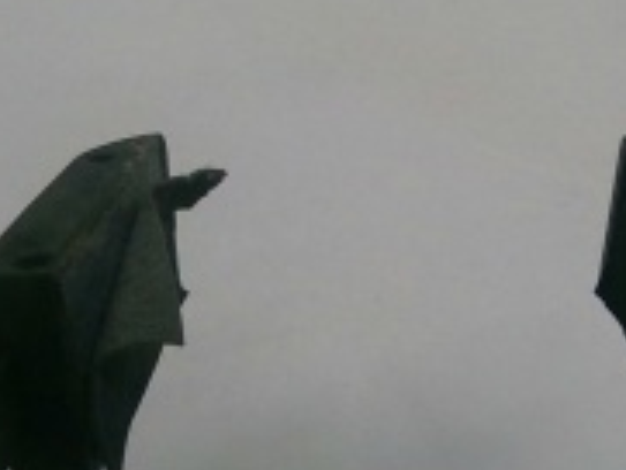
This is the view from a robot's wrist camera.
Q1. Distance of point (444, 222) from the lens?
1. 9.9 centimeters 2. 19.9 centimeters
A1. 2

Q2. the depth at point (489, 70)?
1. 13.4 centimeters 2. 25.5 centimeters 3. 48.8 centimeters 4. 93.2 centimeters
A2. 2

Q3. What margin of depth does point (454, 12) have over point (309, 461)?
1. 4.1 centimeters 2. 7.4 centimeters 3. 13.5 centimeters
A3. 3

Q4. How far away from the viewer does point (423, 395) sit?
1. 8.3 centimeters 2. 30.9 centimeters 3. 4.3 centimeters 4. 16.0 centimeters
A4. 4

Q5. Estimate how far from the lens point (43, 385) is.
1. 7.9 centimeters 2. 4.1 centimeters
A5. 1

Q6. Give the depth of point (198, 157) relative to the camera.
1. 7.6 centimeters 2. 34.1 centimeters 3. 20.7 centimeters 4. 12.5 centimeters
A6. 3

